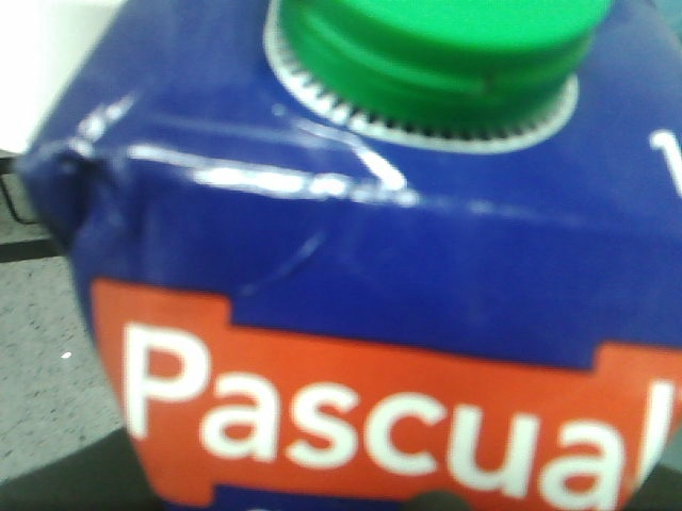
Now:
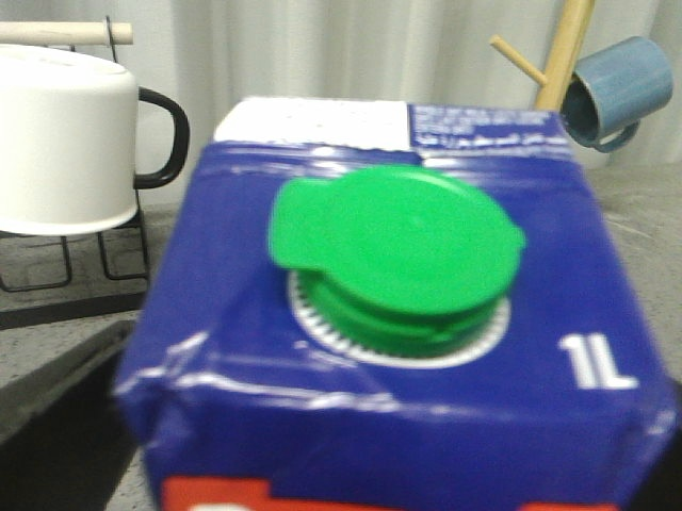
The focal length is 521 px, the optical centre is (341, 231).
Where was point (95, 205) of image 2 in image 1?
hidden
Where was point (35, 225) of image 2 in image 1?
hidden
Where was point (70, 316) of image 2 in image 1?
hidden
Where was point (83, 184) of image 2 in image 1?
hidden
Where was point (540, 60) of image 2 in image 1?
hidden
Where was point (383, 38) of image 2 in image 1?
out of view
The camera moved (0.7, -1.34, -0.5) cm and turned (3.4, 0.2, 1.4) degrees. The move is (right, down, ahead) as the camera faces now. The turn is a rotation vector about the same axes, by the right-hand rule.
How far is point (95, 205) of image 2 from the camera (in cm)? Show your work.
Same point in image 1: hidden, so can't triangulate
Depth ≈ 29.6 cm
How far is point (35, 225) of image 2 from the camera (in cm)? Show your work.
Same point in image 1: hidden, so can't triangulate
Depth ≈ 28.1 cm
